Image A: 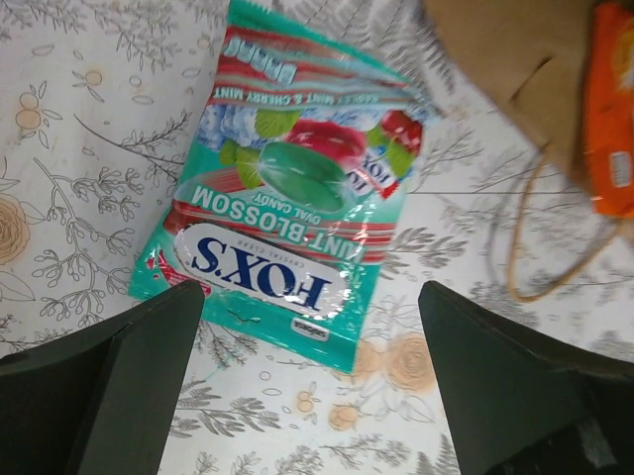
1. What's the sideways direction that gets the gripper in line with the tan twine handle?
right
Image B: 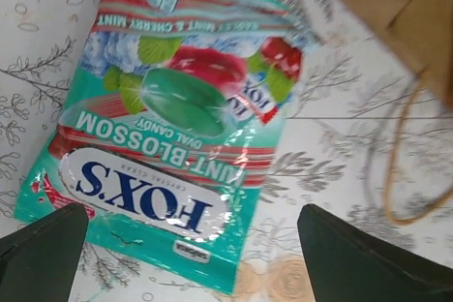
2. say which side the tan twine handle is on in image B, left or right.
right
